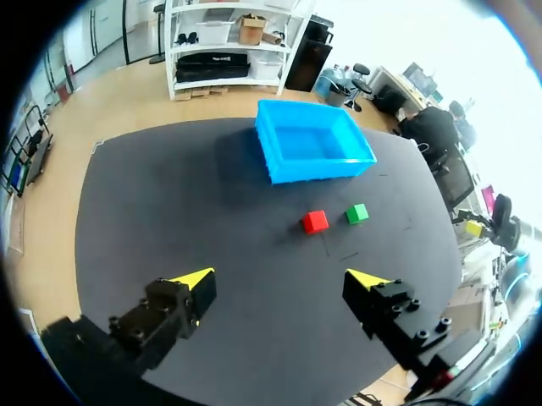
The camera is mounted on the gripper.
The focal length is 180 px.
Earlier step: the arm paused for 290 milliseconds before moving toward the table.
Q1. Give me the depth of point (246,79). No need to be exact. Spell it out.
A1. One hundred thirty-eight centimetres.

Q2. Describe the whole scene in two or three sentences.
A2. A dark table with rounded corners holds an open blue bin, with a red cube and a green cube near it, and two black grippers reach in from the bottom. Behind the table is a white shelf unit with boxes and other items on a light wooden floor. Chairs and a cluttered work area can be seen on the right.

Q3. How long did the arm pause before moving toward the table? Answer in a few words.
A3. 290 milliseconds

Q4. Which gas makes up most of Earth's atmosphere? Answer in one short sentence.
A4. Nitrogen makes up most of Earth's atmosphere.

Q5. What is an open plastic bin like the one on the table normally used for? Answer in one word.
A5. Storage

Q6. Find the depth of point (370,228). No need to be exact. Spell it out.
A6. Thirty-four centimetres.

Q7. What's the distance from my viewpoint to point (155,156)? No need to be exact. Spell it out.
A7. Twenty-eight centimetres.

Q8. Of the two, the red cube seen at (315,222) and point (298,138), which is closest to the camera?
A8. The red cube seen at (315,222).

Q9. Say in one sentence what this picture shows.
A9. Two black grippers with yellow parts face a dark table holding a blue bin, a red cube and a green cube.

